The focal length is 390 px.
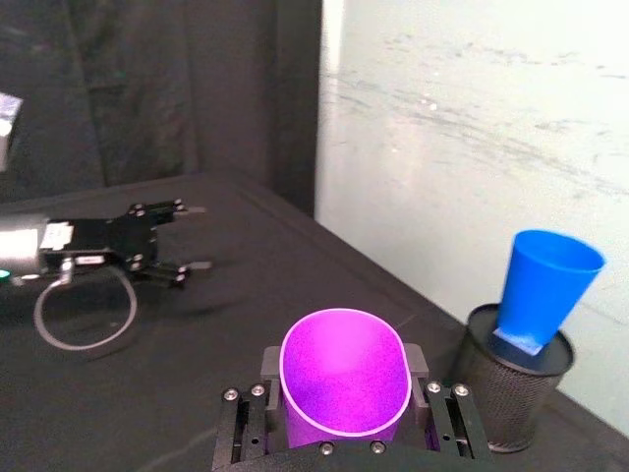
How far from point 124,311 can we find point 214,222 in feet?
0.80

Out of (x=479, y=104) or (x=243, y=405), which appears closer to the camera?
(x=243, y=405)

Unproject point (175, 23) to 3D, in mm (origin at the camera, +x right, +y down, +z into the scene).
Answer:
(-260, -400, 719)

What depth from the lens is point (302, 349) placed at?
6.52 inches

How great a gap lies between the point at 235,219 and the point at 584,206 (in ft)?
1.81

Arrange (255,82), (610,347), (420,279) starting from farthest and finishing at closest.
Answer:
(420,279) → (255,82) → (610,347)

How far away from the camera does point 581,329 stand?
0.62 metres

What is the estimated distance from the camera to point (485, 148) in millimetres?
686

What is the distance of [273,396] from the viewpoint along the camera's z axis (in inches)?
5.48

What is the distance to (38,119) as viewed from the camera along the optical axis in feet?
2.14

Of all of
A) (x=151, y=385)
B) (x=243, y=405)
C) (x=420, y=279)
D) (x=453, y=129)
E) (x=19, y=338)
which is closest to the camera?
(x=243, y=405)

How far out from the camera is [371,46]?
2.799ft

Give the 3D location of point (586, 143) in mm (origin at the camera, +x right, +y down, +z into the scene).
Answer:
(392, -135, 551)

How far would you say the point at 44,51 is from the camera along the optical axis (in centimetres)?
62.2

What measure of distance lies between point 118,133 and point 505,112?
27.77 inches

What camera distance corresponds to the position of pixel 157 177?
0.83m

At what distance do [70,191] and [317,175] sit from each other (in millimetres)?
627

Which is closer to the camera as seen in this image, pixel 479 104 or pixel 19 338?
pixel 19 338

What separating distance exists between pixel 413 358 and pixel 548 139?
22.88 inches

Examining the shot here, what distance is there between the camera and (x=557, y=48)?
55.4cm

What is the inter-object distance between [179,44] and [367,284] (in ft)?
1.92

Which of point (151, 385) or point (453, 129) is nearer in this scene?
point (151, 385)

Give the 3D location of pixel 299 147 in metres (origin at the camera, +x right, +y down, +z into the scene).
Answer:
(-0.037, -0.226, 0.988)
